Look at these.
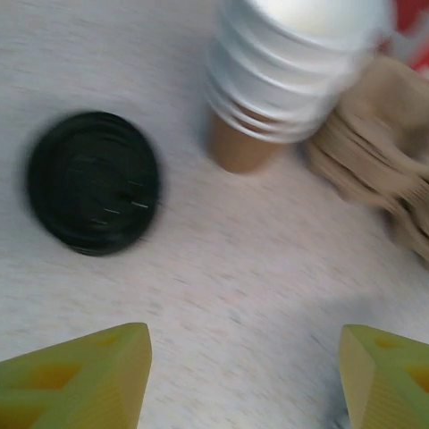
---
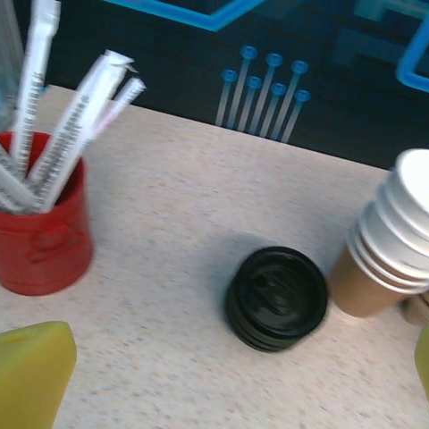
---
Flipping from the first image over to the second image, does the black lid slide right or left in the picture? Right.
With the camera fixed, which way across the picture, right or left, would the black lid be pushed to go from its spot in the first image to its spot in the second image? Right.
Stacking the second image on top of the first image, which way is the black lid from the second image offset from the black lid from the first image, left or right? Right.
